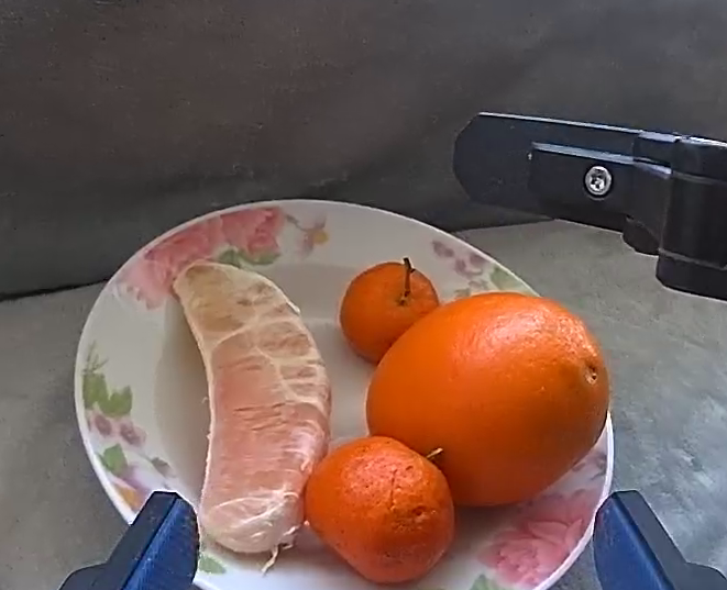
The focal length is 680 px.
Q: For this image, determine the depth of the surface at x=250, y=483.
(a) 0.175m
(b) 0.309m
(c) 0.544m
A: a
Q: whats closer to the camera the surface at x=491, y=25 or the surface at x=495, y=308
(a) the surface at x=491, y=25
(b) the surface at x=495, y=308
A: b
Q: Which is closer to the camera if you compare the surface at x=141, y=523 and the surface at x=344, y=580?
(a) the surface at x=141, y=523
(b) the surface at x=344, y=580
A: a
